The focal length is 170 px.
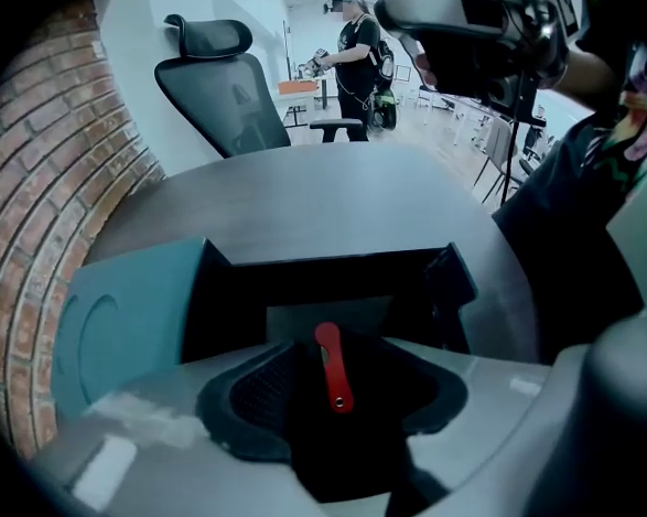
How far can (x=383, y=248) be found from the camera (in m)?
0.172

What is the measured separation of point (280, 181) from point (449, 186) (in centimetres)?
27.8

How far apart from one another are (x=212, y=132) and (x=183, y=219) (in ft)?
0.994

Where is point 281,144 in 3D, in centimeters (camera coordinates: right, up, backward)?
(-19.4, 51.7, -65.8)

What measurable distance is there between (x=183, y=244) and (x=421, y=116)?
14.011ft

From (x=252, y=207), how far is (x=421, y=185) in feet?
0.832

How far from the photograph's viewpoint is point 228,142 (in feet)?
1.239

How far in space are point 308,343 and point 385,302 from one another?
83 millimetres

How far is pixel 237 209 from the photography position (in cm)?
20.4

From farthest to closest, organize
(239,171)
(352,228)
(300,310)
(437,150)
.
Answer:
(437,150)
(239,171)
(352,228)
(300,310)

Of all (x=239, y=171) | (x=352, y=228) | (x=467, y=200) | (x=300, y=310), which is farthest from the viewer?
(x=239, y=171)

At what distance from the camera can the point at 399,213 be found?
7.73 inches

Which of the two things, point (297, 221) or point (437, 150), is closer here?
point (297, 221)

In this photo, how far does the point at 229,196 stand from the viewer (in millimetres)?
219

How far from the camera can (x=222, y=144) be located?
357 mm

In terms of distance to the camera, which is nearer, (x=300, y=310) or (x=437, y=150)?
(x=300, y=310)

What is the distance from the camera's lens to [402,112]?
2495 millimetres

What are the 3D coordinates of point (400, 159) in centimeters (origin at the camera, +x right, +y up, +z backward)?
(14.5, 18.7, -26.7)

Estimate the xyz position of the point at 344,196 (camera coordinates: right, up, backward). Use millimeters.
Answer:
(28, 83, -212)

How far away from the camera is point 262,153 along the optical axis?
28.6 cm

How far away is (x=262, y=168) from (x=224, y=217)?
0.397ft

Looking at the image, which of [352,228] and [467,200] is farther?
[467,200]

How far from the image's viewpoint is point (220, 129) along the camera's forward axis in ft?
1.125
